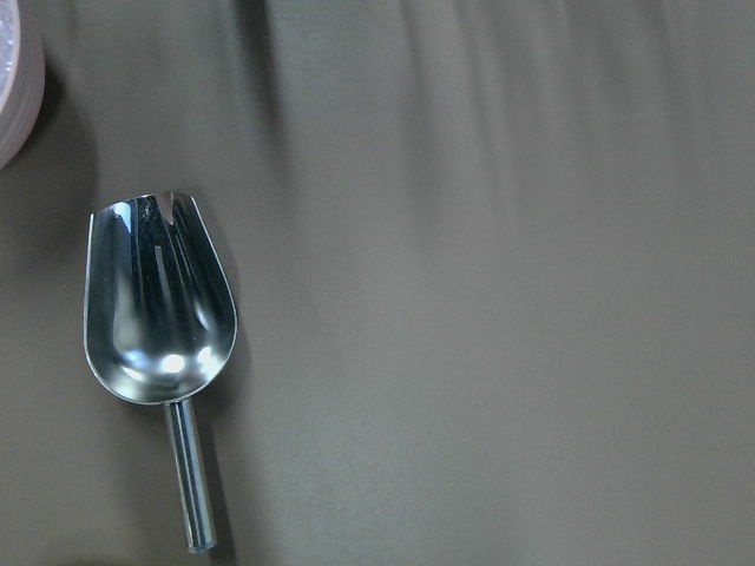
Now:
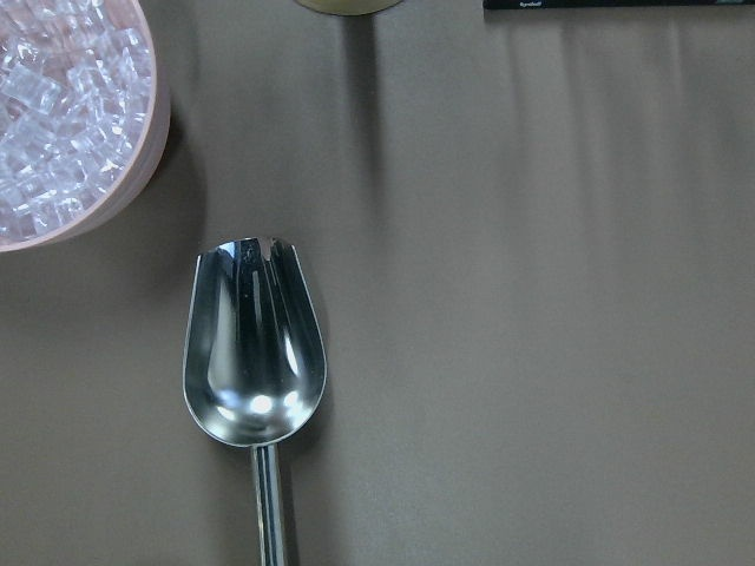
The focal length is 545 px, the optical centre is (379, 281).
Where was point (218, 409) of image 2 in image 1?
[126, 371]
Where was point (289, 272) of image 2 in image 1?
[192, 227]
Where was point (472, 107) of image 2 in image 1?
[367, 49]
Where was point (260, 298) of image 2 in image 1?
[162, 255]
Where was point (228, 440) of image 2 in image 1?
[138, 400]
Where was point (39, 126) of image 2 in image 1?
out of view
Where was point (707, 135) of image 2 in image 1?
[593, 67]
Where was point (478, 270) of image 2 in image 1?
[385, 212]
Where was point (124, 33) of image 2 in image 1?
out of view
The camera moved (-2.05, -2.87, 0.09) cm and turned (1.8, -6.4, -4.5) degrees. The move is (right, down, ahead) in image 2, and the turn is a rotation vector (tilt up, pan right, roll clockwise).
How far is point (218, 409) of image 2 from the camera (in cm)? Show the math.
Match in image 1: (126, 371)
Lens distortion: small
With the camera's turn undone = (126, 371) rotated by (-1.8, 6.4, 4.5) degrees = (189, 367)
Disparity in y = 367 − 409 = -42 px
Pixels from centre = 367 − 281 = 86 px
Depth = (focal length × move down − pixels from centre × move ahead) ÷ disparity = (545 × (-2.87) − 86 × 0.09) ÷ (-42) = (-1564.15 − 7.74) ÷ (-42) = -1571.89 ÷ (-42) = 37.4 cm
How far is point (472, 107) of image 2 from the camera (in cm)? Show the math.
Match in image 1: (367, 49)
Lens distortion: small
With the camera's turn undone = (367, 49) rotated by (-1.8, 6.4, 4.5) degrees = (445, 70)
Disparity in y = 70 − 107 = -37 px
Pixels from centre = 70 − 281 = -211 px
Depth = (focal length × move down − pixels from centre × move ahead) ÷ disparity = (545 × (-2.87) − (-211) × 0.09) ÷ (-37) = (-1564.15 − (-18.99)) ÷ (-37) = -1545.16 ÷ (-37) = 41.8 cm
